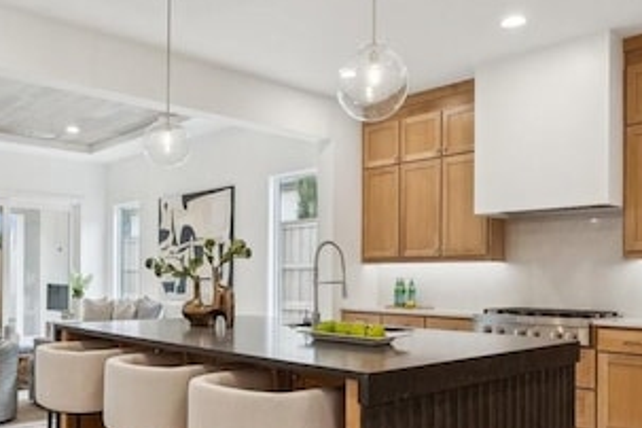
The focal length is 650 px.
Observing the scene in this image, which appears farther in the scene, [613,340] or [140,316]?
[140,316]

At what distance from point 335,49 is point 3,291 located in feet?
20.5

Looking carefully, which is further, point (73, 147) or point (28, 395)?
point (73, 147)

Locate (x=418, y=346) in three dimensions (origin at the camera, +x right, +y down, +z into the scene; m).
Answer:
(0.38, 0.54, 2.60)

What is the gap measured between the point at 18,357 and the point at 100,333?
6.86 feet

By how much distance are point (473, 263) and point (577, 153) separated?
143cm

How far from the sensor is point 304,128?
6.07 metres

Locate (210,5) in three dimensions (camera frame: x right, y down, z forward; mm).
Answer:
(-722, -1304, 4315)

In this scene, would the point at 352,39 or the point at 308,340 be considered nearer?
the point at 308,340

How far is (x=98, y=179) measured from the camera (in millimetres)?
9962

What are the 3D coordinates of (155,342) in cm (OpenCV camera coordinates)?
(-73, 57, 276)

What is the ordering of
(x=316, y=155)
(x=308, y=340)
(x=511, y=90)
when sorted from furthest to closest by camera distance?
(x=316, y=155) → (x=511, y=90) → (x=308, y=340)

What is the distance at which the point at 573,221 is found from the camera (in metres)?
5.45

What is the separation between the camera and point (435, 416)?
85.5 inches

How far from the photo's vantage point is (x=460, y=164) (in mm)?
5868

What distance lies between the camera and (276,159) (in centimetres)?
725

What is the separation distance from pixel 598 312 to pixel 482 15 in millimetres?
2341

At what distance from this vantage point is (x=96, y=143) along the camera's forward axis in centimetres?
886

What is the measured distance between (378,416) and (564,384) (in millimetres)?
1264

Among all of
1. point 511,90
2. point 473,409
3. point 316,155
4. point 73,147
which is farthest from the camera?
point 73,147

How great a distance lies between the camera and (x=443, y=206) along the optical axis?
5.92 m

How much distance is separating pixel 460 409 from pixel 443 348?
1.01ft

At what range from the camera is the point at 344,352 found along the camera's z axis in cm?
234
